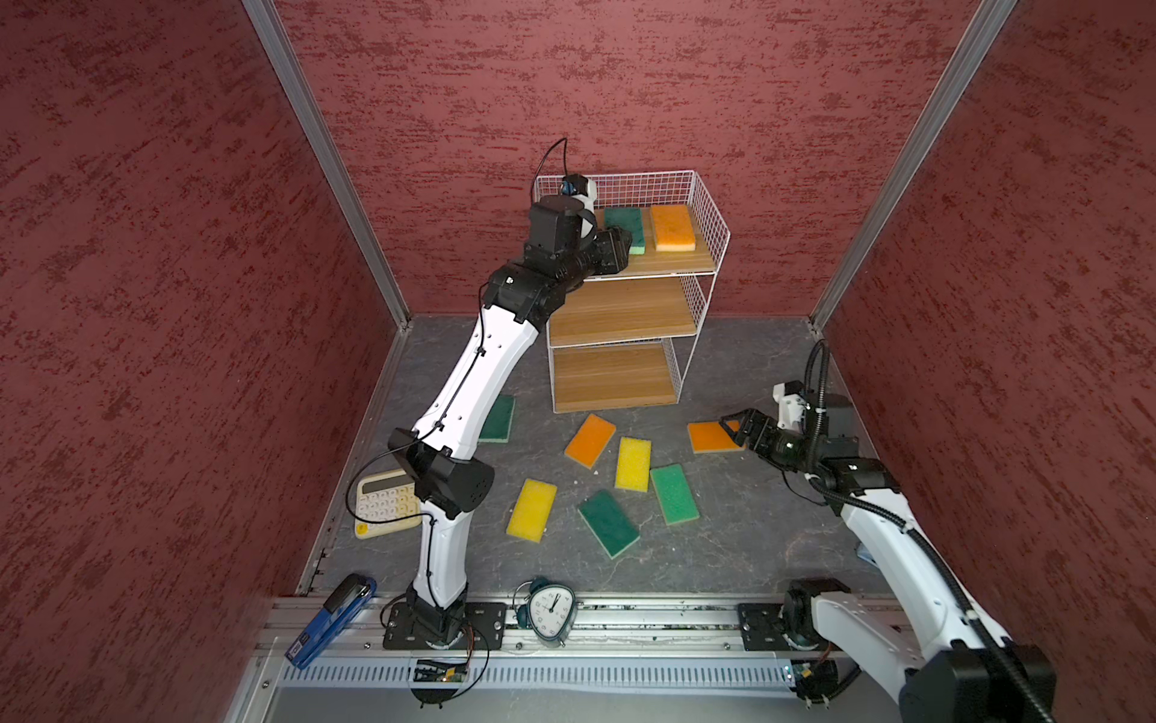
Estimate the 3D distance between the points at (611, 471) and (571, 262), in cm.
51.9
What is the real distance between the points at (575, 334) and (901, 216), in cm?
75.8
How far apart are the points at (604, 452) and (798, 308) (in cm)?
72.3
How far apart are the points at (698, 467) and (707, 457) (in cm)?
3.4
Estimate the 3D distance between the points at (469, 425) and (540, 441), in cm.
50.7
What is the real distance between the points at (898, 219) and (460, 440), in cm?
102.3
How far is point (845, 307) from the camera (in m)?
1.171
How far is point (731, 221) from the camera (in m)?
1.023
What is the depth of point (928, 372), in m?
0.871
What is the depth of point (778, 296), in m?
1.218
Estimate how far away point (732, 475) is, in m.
0.946
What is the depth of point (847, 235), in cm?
105.7
